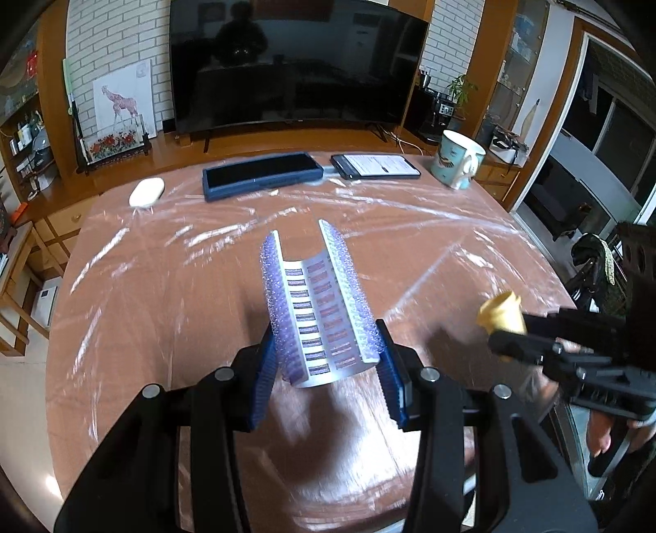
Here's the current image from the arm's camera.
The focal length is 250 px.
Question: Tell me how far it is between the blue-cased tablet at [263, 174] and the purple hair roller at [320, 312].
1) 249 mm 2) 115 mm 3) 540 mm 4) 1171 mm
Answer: 1

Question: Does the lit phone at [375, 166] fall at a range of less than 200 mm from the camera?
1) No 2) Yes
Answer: 1

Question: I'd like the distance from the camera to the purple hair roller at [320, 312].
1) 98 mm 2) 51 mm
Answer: 1

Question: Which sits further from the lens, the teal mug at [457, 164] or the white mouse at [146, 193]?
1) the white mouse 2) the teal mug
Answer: 2

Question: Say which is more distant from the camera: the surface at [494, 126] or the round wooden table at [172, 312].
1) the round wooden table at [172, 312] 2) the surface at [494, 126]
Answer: 2

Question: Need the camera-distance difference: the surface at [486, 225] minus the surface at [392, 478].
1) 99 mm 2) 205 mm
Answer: 2

